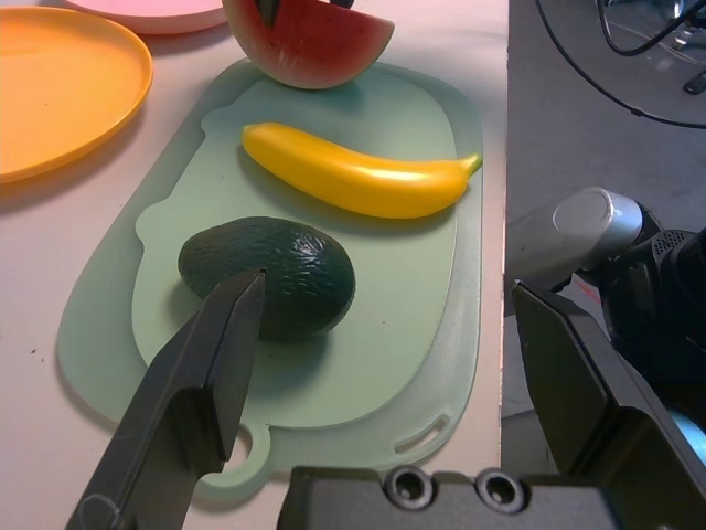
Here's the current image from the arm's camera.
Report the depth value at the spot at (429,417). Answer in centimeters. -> 21.1 centimeters.
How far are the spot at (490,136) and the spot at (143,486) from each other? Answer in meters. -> 0.338 meters.
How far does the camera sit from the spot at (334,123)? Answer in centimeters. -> 33.8 centimeters.
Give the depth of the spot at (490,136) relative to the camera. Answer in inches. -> 13.5 inches.
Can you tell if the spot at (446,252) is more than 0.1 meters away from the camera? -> Yes.
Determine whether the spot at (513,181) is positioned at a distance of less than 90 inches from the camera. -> Yes.
